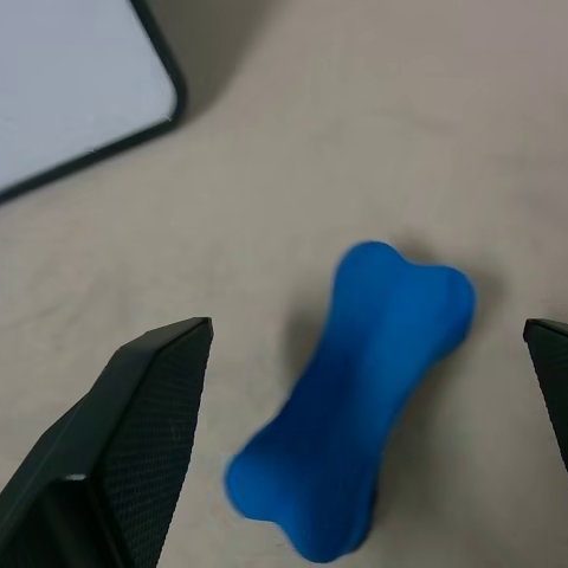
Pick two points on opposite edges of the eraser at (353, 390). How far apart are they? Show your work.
True size ≈ 6.8 cm
Opposite edges: (283, 531), (416, 264)
Apparent size = √((416 − 283)² + (531 − 264)²) = 298 px
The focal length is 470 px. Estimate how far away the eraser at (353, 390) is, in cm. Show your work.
Distance from the camera = focal length × true size ÷ apparent size = 470 × 6.8 ÷ 298 = 10.7 cm
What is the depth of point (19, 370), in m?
0.141
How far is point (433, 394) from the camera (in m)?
0.117
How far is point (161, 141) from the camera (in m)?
0.157
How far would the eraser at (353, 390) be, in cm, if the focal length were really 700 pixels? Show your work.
Distance from the camera = focal length × true size ÷ apparent size = 700 × 6.8 ÷ 298 = 16.0 cm
